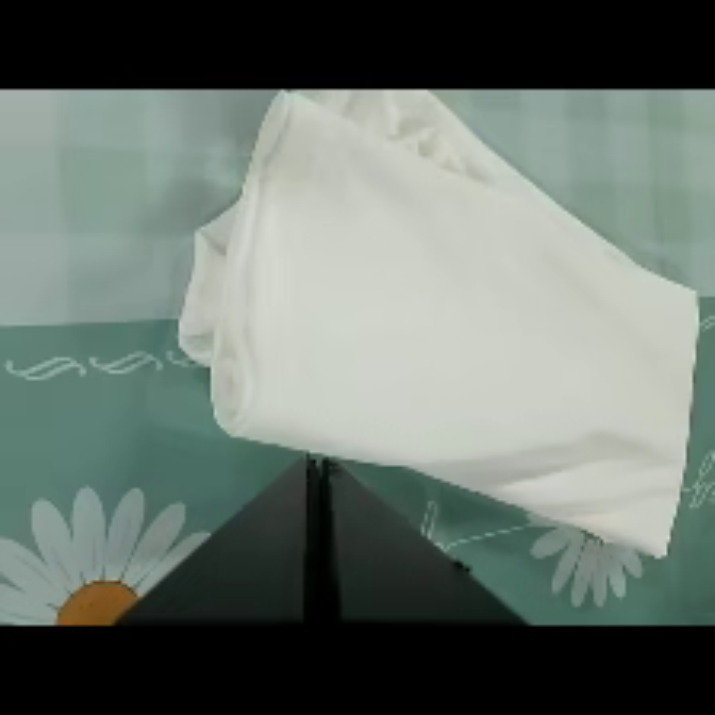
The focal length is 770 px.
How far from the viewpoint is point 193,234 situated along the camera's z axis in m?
0.359

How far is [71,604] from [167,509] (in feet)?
0.184

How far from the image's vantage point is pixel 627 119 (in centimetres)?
51.3

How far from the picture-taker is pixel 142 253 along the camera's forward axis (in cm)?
34.7

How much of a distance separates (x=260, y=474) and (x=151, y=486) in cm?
5.3

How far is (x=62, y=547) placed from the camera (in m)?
0.324

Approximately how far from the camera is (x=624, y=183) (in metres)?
0.509

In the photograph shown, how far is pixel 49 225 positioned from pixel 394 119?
7.57 inches

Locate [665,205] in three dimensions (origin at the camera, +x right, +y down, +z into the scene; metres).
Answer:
(0.229, -0.113, 0.529)

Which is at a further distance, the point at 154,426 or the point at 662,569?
the point at 662,569

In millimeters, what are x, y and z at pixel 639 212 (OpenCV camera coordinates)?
(207, -106, 516)

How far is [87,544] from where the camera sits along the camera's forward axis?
32.9cm

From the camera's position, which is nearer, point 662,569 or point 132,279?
point 132,279

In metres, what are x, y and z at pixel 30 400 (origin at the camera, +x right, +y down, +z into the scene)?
(-0.127, 0.013, 0.321)

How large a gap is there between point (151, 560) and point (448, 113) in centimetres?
28.9

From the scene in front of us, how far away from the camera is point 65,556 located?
0.324m

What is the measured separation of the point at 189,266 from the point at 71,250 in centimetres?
5.3

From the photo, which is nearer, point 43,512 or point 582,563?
point 43,512

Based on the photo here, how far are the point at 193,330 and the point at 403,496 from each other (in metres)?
0.145

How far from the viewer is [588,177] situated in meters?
0.493

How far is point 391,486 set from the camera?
40.7 centimetres
